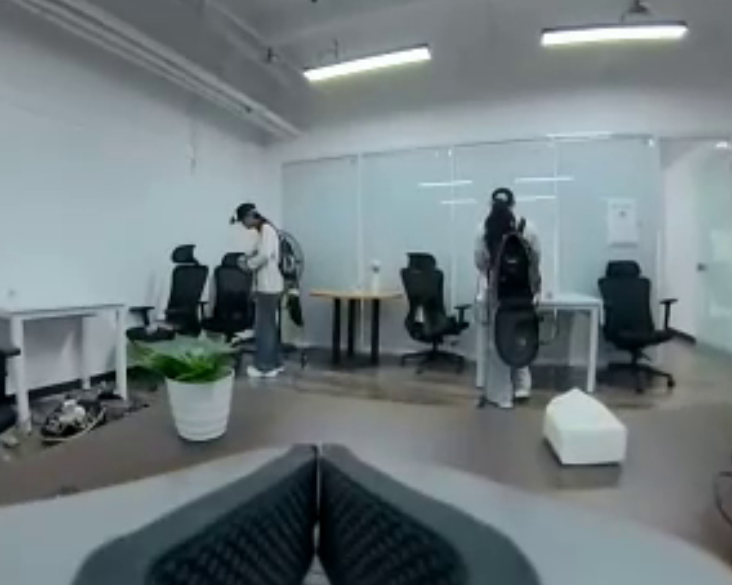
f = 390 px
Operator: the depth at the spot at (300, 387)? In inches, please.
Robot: 122.0 in or so.
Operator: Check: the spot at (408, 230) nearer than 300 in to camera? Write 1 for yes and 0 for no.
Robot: 1
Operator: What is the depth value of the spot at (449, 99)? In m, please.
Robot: Close to 3.972 m.
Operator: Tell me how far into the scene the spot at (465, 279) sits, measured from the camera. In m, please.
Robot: Maybe 3.981 m.
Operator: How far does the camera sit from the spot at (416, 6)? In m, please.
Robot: Roughly 3.031 m from the viewpoint.
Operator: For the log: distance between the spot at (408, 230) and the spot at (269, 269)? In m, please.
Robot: I get 1.697 m.
